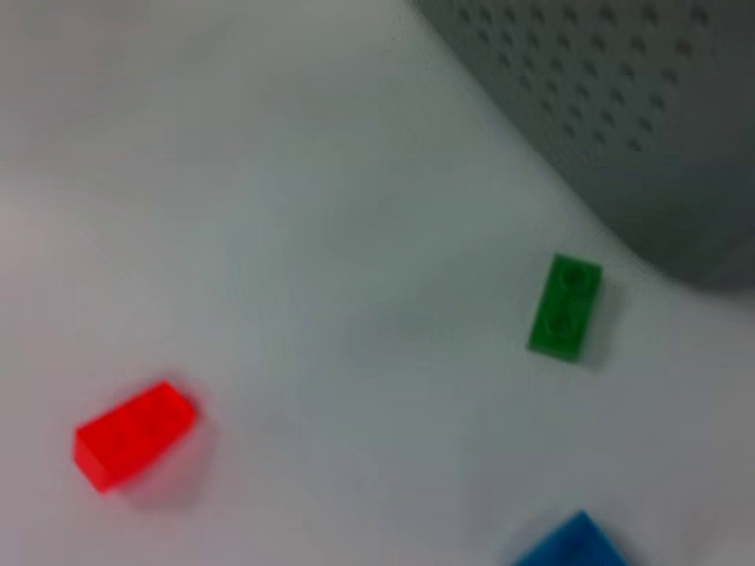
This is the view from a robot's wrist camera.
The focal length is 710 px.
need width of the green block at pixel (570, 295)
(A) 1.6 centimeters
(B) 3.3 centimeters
A
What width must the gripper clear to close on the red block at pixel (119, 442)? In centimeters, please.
2.0 centimeters
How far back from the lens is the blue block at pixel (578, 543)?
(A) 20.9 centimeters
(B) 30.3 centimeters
A
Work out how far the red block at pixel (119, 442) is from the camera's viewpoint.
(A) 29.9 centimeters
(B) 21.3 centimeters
B
